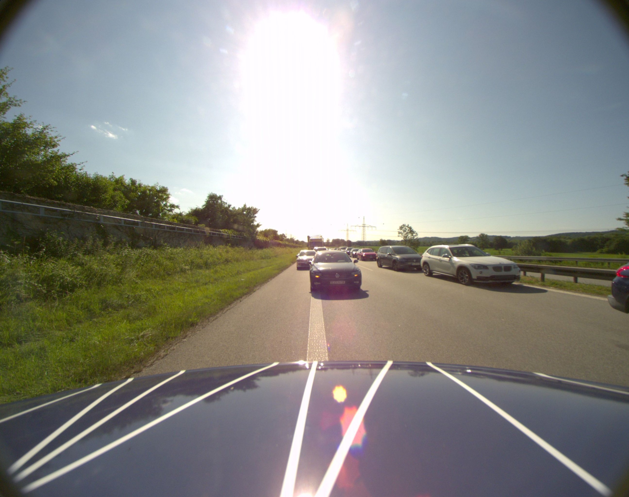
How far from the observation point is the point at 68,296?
5.39m

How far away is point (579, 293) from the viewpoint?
698 cm

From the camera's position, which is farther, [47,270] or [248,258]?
[248,258]

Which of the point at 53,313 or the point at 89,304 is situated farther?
the point at 89,304

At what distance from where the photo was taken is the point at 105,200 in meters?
8.81

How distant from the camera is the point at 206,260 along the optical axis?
12900 mm

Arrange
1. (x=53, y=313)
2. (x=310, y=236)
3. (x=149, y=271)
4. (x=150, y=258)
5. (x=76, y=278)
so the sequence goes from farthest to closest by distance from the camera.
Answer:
(x=310, y=236), (x=150, y=258), (x=149, y=271), (x=76, y=278), (x=53, y=313)

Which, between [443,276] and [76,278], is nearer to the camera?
[76,278]

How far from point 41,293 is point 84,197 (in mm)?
5098

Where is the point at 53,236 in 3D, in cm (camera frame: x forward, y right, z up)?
(644, -764, 41)

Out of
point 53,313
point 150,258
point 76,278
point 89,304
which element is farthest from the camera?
point 150,258

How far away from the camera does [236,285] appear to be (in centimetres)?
989

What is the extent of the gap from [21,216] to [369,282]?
37.8 ft

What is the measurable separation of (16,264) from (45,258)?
0.74 m

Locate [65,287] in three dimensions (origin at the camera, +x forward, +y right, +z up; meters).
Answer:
(5.44, -6.17, -0.90)

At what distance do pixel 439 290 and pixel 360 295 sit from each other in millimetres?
3080

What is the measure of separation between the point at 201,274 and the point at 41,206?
225 inches

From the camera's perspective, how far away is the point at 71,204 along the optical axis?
765 centimetres

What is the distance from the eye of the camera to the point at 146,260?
29.2 feet

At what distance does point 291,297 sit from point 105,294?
525 cm

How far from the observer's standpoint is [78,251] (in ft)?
23.0

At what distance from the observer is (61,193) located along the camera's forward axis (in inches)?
293

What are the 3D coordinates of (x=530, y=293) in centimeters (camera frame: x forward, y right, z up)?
(729, 708, -138)
